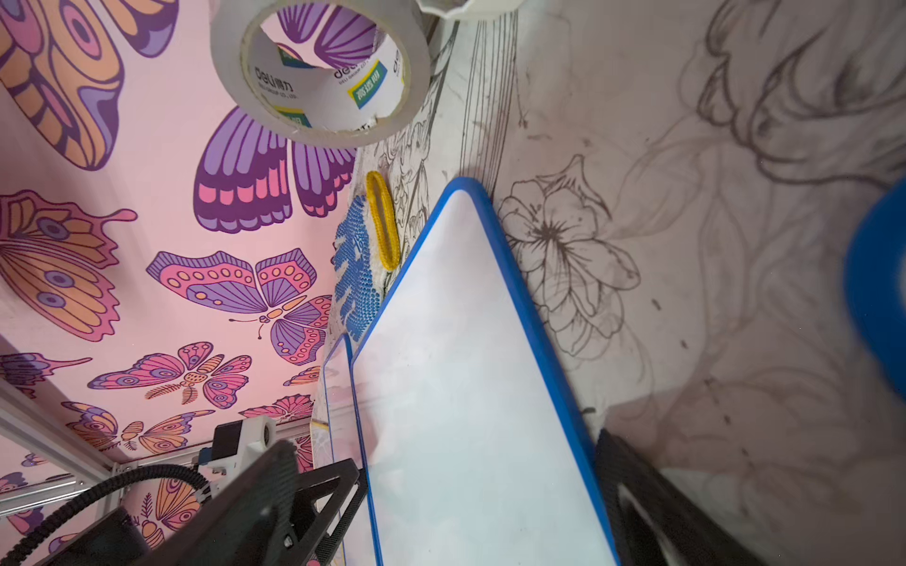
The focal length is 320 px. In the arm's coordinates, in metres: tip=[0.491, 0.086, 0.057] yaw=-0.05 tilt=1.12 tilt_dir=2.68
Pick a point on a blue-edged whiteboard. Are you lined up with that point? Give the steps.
Blue-edged whiteboard: at (454, 405)
Spot straight below the gripper: (549, 424)
Offset right in the picture: about -0.066 m
Offset up in the picture: about -0.021 m (measured parallel to the ground, though from here the point appears above the landing spot)
Picture right, in the arm's axes = (cos(yaw), sin(yaw)) = (cos(-0.05), sin(-0.05)) = (0.999, -0.050)
Picture up, in the arm's axes = (-sin(yaw), cos(yaw)) = (0.050, 0.999)
Move = offset right * picture right + offset up * picture up = -0.066 * (0.999, -0.050) + (-0.021) * (0.050, 0.999) = (-0.067, -0.018) m
Goal = tip + move = (0.491, 0.086) + (-0.067, -0.018) = (0.424, 0.068) m
Length of the move = sqrt((-0.067)^2 + (-0.018)^2) = 0.069 m
Lined up (within 0.02 m)? 0.069 >= 0.02, so no
